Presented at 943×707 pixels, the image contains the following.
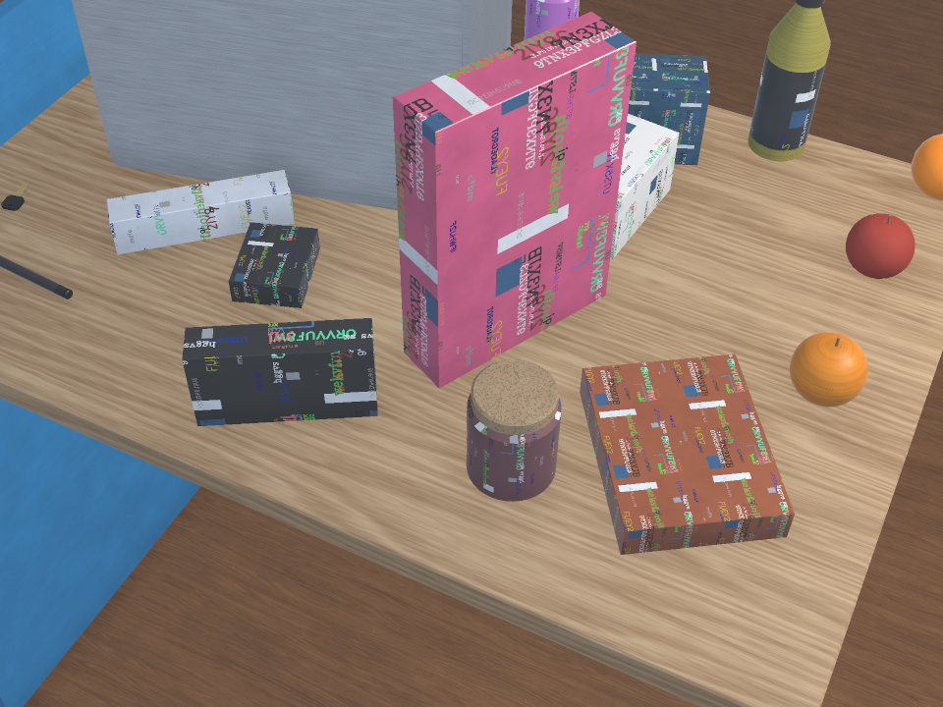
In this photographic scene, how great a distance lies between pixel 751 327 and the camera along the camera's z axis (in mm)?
1226

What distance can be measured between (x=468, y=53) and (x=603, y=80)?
18.5 centimetres

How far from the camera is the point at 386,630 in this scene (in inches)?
79.00

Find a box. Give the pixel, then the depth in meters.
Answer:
(281, 371), 1.091 meters

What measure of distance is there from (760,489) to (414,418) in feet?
1.02

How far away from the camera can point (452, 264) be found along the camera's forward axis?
106.6cm

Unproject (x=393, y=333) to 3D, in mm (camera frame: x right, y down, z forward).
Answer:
(-75, -19, 1216)

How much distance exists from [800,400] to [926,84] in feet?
6.97

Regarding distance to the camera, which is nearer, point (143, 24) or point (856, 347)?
point (856, 347)

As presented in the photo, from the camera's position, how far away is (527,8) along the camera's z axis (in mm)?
1430

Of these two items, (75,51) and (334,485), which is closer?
(334,485)

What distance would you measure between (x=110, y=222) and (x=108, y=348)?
137mm

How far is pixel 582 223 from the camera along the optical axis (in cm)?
115.1

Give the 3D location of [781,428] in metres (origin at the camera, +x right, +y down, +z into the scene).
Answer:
(0.278, 0.068, 1.140)

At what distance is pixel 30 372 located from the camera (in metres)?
1.18

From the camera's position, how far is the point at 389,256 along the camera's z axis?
4.229 feet

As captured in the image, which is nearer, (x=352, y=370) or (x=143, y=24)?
(x=352, y=370)

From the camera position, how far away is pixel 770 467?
106.6 centimetres
